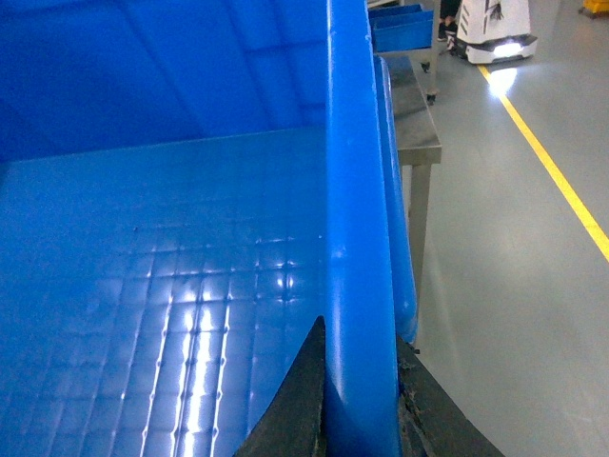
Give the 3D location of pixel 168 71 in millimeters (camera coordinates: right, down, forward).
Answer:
(-103, -118, 271)

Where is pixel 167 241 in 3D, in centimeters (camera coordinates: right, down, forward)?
(-11.7, 0.4, 30.8)

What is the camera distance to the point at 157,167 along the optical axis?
34.0cm

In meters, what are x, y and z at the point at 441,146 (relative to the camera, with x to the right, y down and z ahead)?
(0.226, -0.159, 0.665)

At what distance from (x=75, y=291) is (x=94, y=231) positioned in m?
0.054

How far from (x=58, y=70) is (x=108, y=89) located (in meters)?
0.037

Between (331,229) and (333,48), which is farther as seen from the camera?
(333,48)

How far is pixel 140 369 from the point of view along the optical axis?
0.256 m

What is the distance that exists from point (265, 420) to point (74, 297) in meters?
0.291

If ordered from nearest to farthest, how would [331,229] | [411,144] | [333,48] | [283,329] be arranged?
[331,229]
[333,48]
[283,329]
[411,144]

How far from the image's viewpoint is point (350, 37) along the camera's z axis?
131mm

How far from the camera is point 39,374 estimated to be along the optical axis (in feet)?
0.895

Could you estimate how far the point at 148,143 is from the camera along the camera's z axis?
0.343m

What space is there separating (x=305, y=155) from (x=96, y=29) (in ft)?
0.566

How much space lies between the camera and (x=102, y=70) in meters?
0.287

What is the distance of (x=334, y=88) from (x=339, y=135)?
0.020 meters

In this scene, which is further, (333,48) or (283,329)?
(283,329)

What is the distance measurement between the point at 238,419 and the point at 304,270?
0.103 metres

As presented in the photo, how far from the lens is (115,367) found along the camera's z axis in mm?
263

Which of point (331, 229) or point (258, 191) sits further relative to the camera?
point (258, 191)

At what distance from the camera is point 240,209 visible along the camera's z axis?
30.3 centimetres

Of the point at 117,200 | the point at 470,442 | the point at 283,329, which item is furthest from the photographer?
the point at 117,200

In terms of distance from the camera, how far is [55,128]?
338 millimetres
